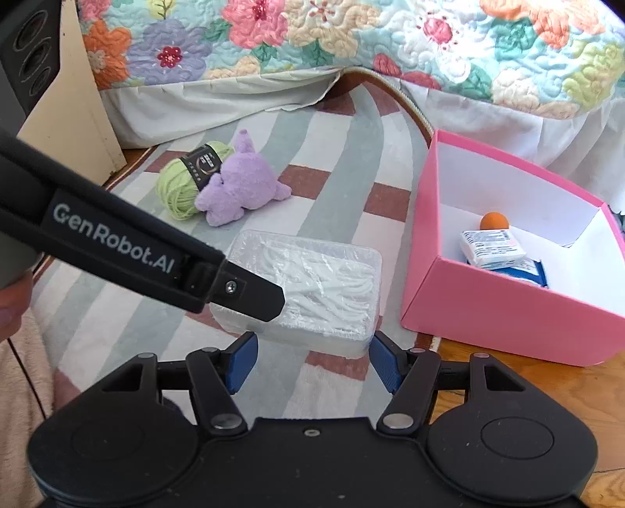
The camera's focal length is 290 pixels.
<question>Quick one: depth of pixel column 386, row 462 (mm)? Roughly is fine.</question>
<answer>44</answer>
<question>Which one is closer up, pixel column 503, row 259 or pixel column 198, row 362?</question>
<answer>pixel column 198, row 362</answer>
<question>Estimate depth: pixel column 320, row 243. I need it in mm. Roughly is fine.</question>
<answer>148</answer>
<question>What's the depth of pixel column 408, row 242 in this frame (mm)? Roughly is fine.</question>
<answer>329</answer>
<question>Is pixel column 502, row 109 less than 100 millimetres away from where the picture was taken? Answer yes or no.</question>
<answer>No</answer>
